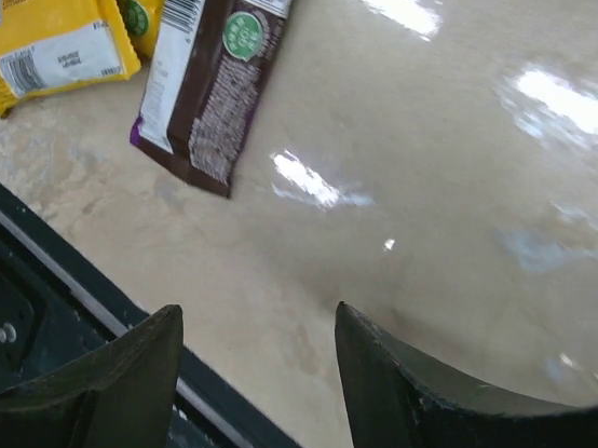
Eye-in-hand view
How much left-right adjustment before the fingers are lined up with the small yellow candy bag @ [40, 45]? Use inches. Roughly is fine. Number only. Count left as positive.
Answer:
+4
I need to center on the brown-and-purple packet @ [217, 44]. Shift left or right?
Answer:
left
